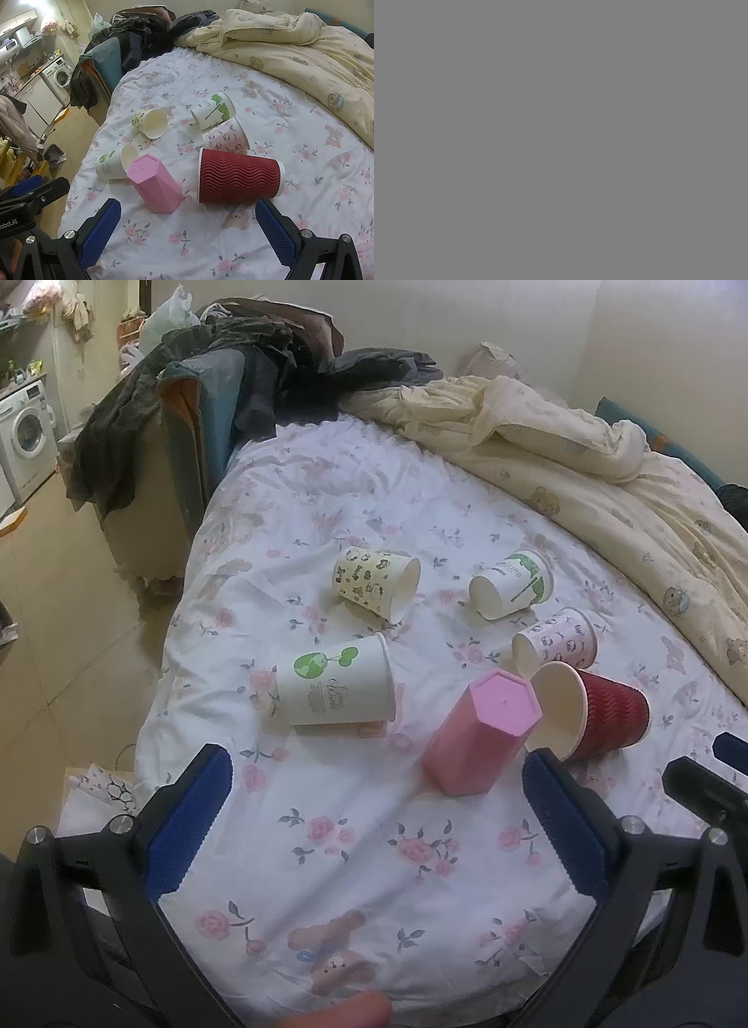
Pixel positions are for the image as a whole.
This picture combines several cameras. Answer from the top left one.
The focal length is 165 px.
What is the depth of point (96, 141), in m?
0.385
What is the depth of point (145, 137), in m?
0.388
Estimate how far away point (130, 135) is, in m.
0.400
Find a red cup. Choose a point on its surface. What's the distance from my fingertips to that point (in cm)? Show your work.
Where the fingertips would meet: at (189, 198), depth ≈ 12.9 cm
Red cup: at (241, 179), depth ≈ 20.7 cm
Ahead = object depth - fingertip depth = 20.7 - 12.9 = 7.8 cm
Right of the fingertips ≈ 6.9 cm
Down from the fingertips ≈ -0.1 cm
Straight-line distance = sqrt(ahead^2 + right^2 + down^2) = sqrt(7.8^2 + 6.9^2 + (-0.1)^2) = 10.4 cm
